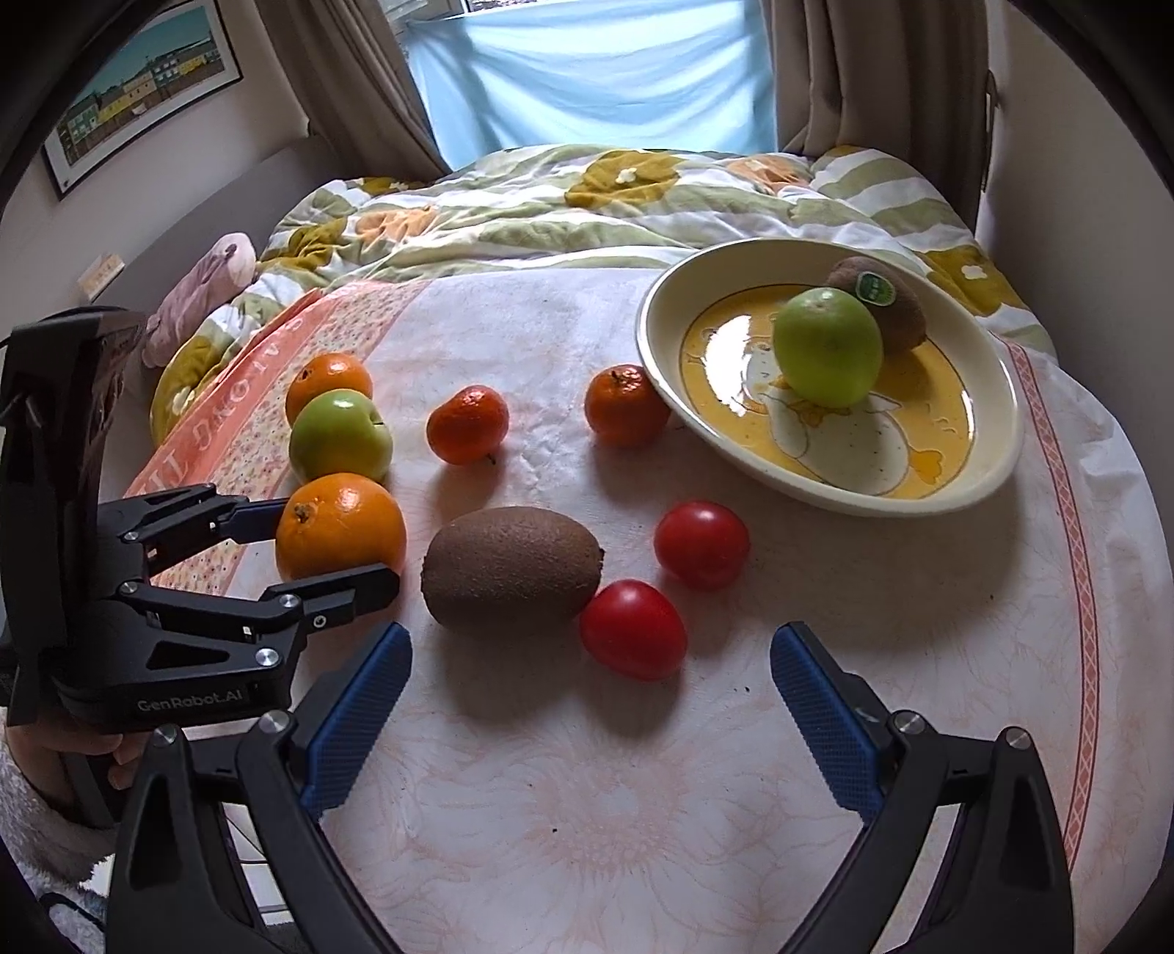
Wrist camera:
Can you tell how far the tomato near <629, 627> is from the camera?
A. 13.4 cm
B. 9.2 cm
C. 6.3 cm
A. 13.4 cm
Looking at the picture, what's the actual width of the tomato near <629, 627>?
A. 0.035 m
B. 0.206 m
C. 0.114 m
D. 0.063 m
A. 0.035 m
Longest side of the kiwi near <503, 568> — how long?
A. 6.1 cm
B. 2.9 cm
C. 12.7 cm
A. 6.1 cm
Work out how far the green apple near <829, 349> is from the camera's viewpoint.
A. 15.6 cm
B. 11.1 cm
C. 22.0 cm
A. 15.6 cm
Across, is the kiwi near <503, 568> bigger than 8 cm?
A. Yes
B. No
B. No
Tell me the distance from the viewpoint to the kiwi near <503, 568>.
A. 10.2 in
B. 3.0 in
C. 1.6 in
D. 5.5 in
D. 5.5 in
